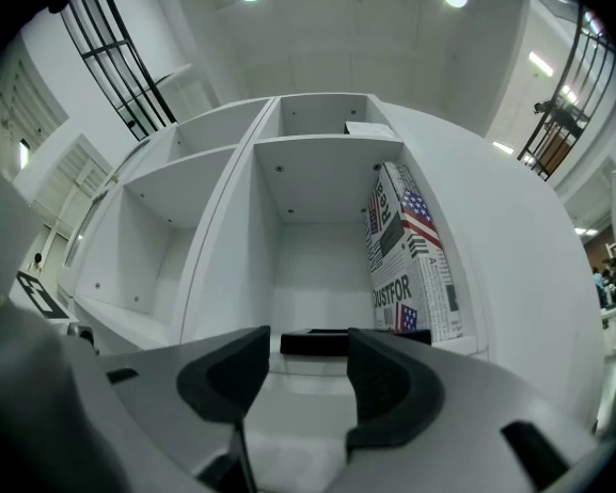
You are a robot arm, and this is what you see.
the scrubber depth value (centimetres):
Not in this picture
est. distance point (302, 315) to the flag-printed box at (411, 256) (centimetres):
25
